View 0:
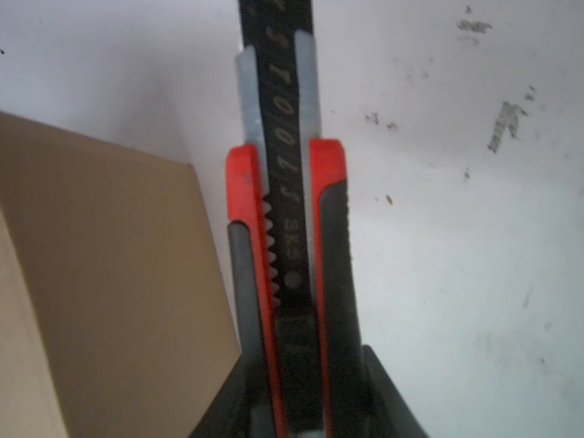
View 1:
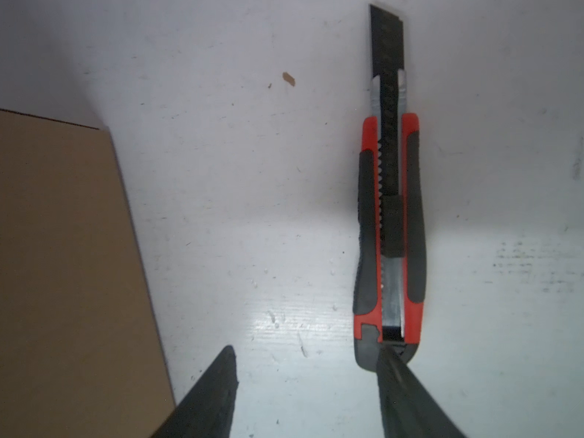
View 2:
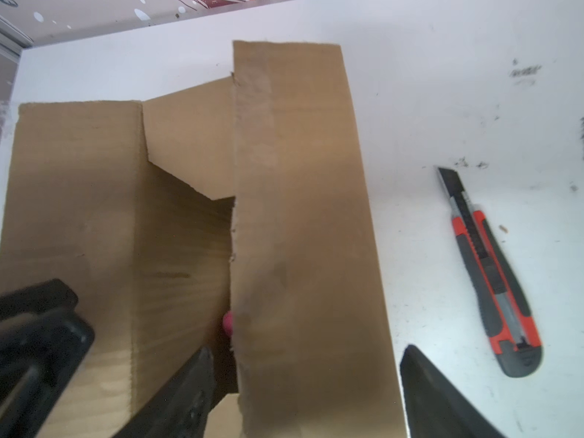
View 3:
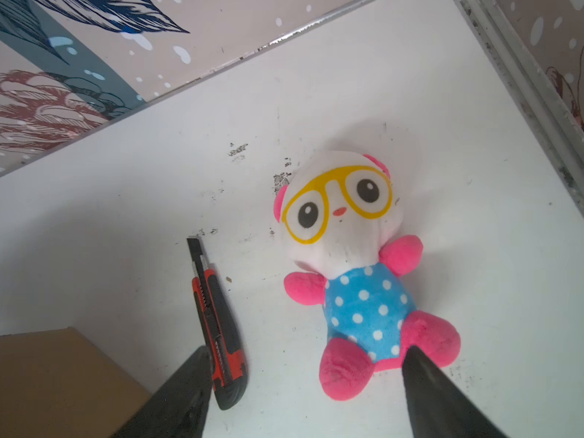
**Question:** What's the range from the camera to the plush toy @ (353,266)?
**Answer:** 21 cm

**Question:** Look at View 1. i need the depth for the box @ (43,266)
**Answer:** 13 cm

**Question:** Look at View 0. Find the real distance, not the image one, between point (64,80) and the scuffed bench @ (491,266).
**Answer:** 46 cm

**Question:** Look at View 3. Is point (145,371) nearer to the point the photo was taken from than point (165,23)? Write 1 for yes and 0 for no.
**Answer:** 1

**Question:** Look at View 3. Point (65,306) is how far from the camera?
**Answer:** 39 cm

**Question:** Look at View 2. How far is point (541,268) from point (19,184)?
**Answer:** 41 cm

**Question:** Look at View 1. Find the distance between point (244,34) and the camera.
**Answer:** 15 cm

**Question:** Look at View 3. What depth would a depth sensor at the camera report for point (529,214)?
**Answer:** 23 cm

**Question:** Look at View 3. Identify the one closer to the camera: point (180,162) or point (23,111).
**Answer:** Point (180,162)

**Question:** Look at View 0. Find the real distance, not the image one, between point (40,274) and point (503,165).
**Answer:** 33 cm

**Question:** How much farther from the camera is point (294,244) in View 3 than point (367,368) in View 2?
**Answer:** 13 cm

